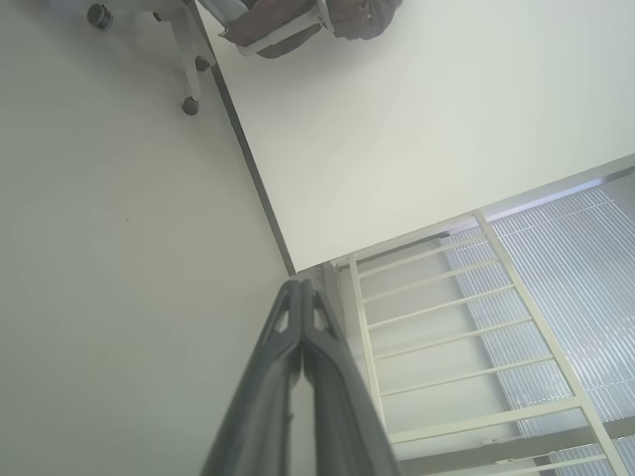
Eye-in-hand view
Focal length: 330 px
[request] Report the depth difference of the spot at pixel (389, 370) with respect to the spot at pixel (581, 151).
[reply] 377 millimeters.
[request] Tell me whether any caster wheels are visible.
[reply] Yes, at the top left.
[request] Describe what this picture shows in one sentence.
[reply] A gripper's pointed fingers extend over a pale floor beside a white tabletop, with a white barred railing next to the table, a bag-like item on the tabletop and casters of a wheeled base at the top left.
